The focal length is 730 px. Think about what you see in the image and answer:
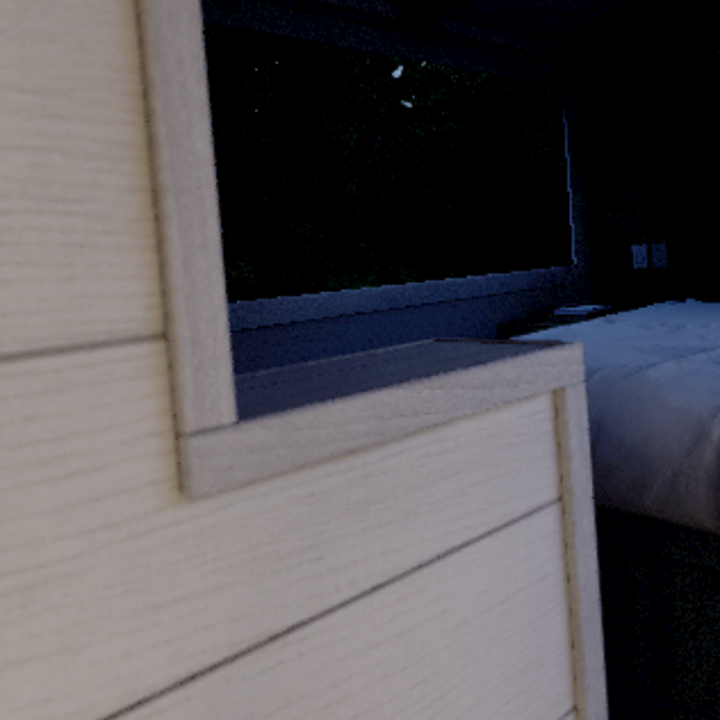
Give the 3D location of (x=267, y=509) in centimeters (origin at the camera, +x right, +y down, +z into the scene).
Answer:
(-6, 10, 52)

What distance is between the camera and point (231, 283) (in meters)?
13.5

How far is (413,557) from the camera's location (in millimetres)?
621

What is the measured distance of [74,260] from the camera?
0.42m

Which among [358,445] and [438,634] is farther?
[438,634]

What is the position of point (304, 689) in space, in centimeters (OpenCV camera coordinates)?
(-4, 24, 55)

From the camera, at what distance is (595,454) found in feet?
5.33

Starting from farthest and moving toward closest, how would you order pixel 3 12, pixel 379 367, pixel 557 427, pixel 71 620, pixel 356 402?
pixel 557 427 > pixel 379 367 > pixel 356 402 > pixel 71 620 > pixel 3 12

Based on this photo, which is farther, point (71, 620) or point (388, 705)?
point (388, 705)

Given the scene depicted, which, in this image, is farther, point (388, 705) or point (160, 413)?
point (388, 705)

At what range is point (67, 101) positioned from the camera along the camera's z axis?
1.35 ft

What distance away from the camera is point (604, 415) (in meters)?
1.62

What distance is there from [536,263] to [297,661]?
12.7 meters

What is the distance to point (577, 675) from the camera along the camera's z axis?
79 cm

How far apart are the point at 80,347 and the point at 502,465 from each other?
0.42 meters

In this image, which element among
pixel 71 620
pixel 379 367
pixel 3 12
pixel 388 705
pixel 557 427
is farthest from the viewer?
pixel 557 427

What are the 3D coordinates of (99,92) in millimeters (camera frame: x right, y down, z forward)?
(-156, -161, 422)

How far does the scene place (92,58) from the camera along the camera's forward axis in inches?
16.5

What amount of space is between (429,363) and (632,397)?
104 centimetres

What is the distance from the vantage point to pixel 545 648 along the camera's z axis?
754mm

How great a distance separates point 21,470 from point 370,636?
309mm

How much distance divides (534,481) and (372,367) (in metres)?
0.20

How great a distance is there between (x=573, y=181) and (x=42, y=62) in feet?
12.7
